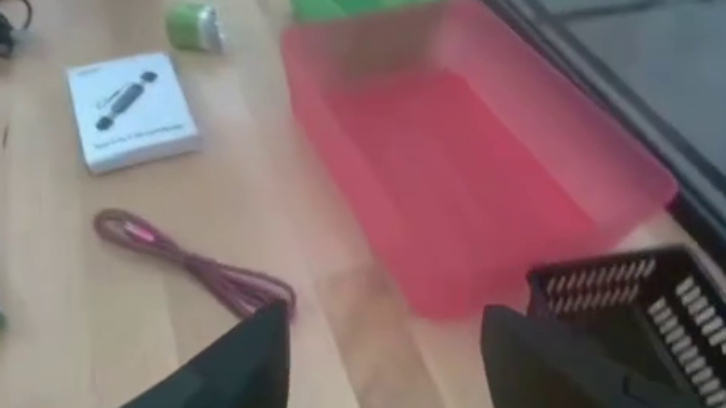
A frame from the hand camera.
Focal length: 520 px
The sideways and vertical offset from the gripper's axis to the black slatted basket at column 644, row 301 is 7.4 in right and 3.8 in down.
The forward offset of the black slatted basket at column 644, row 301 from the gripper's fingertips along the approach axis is 8.2 in.
